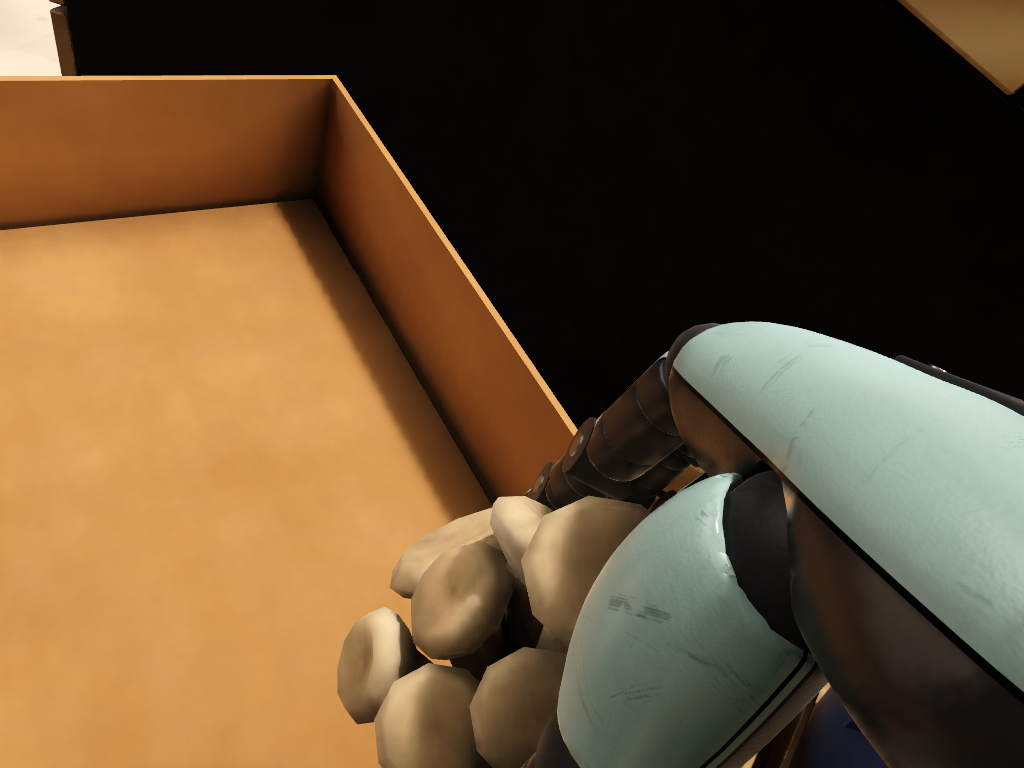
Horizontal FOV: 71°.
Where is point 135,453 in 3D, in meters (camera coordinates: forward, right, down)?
(0.353, -0.186, 0.034)

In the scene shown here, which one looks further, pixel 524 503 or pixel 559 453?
pixel 559 453

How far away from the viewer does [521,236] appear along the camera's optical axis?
2.286 ft

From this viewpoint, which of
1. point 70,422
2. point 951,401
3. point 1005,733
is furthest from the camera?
point 70,422

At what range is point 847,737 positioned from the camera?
486 mm

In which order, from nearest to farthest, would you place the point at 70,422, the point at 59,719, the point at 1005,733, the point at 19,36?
the point at 1005,733 < the point at 59,719 < the point at 70,422 < the point at 19,36

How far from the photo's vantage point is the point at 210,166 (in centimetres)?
45.1

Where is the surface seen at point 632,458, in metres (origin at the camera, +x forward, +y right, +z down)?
(0.159, 0.027, 0.017)

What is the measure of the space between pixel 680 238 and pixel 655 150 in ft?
0.292

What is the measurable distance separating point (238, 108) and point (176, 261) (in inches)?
3.92

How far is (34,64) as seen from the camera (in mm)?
2110

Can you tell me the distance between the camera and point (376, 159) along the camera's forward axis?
425 millimetres

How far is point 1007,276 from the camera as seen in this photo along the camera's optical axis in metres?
0.639

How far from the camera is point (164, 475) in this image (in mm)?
351

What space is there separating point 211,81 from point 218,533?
0.255m

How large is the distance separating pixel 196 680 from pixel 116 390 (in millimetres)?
157

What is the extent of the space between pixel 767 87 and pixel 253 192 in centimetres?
40.5

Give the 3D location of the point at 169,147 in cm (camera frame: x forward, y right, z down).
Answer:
(42.7, -20.5, -14.1)

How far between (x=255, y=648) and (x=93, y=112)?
0.297 metres

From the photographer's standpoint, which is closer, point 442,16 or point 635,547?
point 635,547

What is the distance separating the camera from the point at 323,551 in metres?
0.353

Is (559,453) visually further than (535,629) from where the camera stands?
Yes

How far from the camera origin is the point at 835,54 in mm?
549
